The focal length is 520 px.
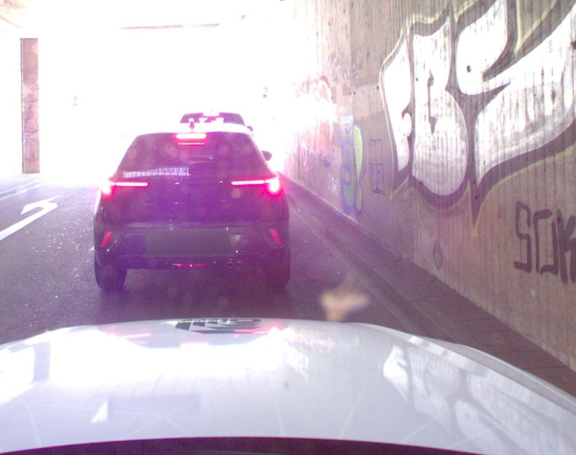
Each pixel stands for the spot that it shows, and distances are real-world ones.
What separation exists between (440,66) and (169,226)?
2.73 meters

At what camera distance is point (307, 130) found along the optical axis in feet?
35.6

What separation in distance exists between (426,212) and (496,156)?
1379mm

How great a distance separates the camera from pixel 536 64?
3386mm

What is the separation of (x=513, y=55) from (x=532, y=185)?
2.82ft

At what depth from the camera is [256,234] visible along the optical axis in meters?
4.59

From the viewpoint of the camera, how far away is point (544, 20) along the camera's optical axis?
3.22 meters

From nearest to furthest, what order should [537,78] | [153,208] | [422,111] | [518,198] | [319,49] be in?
[537,78], [518,198], [153,208], [422,111], [319,49]

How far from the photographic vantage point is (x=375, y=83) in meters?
6.41

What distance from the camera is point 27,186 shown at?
11.9 metres

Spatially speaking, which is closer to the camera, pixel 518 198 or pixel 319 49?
pixel 518 198

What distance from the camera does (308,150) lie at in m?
10.8

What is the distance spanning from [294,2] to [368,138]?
20.2ft

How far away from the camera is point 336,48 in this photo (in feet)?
26.2

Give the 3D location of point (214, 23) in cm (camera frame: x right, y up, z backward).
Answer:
(-248, 674, -1653)

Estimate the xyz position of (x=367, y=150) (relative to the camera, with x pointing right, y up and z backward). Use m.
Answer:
(0.98, 1.02, -6.93)

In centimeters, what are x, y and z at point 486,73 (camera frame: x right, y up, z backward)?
(143, 113, -393)

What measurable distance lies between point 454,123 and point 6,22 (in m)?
11.7

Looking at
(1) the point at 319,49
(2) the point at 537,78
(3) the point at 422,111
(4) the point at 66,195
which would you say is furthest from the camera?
(4) the point at 66,195

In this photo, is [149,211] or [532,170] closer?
[532,170]

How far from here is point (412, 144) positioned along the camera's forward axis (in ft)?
17.9

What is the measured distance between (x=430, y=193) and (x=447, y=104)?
0.90 m
